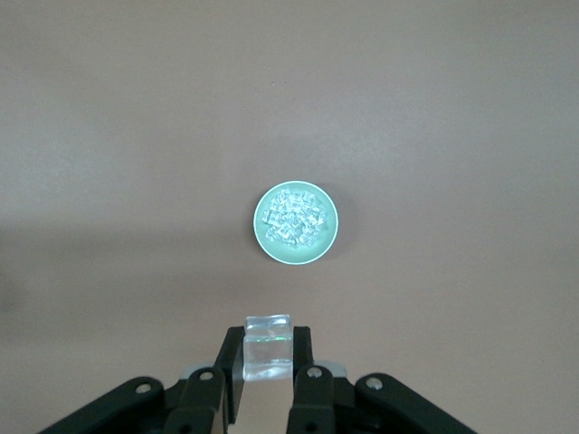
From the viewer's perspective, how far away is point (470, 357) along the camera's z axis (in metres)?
0.640

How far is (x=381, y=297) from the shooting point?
62.6cm

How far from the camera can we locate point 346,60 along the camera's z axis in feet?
1.905

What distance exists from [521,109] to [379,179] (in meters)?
0.268

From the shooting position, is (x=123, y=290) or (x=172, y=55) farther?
(x=123, y=290)

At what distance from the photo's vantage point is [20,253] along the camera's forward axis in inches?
24.21

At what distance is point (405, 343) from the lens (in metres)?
0.637

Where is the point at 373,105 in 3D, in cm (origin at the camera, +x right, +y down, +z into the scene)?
(13.8, -19.1, 58.9)

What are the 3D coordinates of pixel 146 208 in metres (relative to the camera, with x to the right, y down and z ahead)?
(-0.253, -0.017, 0.607)

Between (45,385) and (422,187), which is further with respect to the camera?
(45,385)

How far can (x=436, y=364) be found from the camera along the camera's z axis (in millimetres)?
642

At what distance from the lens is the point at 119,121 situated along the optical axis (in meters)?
0.590

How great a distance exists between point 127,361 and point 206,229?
0.290 m

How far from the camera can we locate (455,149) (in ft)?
1.960

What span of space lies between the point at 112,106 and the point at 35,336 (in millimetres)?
440

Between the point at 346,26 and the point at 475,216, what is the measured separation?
15.44 inches
